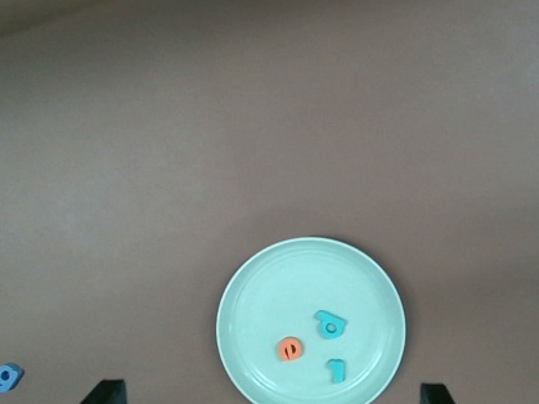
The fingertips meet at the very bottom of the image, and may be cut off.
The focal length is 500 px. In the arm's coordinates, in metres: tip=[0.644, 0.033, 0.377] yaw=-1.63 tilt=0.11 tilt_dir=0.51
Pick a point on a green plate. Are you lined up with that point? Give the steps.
Green plate: pixel (261, 303)
Going straight down, the gripper lands at: (318, 259)
Offset right in the image ≈ -0.062 m
Offset up in the image ≈ -0.047 m
Image right, in the arm's axes = (cos(yaw), sin(yaw)) = (cos(-1.63), sin(-1.63)) = (-0.059, -0.998)
Image up, in the arm's axes = (-sin(yaw), cos(yaw)) = (0.998, -0.059)
Move = offset right × image right + offset up × image up = -0.062 × (-0.059, -0.998) + (-0.047) × (0.998, -0.059) = (-0.043, 0.065) m
New position = tip + move = (0.644, 0.033) + (-0.043, 0.065) = (0.601, 0.098) m
Length of the move = √((-0.043)² + 0.065²) = 0.078 m
Lined up (within 0.02 m)? 0.078 ≥ 0.02, so no
